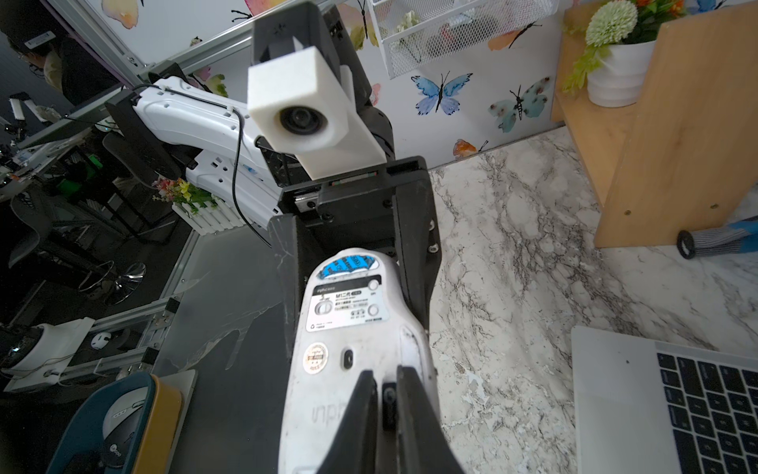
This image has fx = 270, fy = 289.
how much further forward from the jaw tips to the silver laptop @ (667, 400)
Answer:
approximately 14.3 cm
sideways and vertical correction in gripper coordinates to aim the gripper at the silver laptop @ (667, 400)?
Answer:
34.5 cm to the right / 22.2 cm down
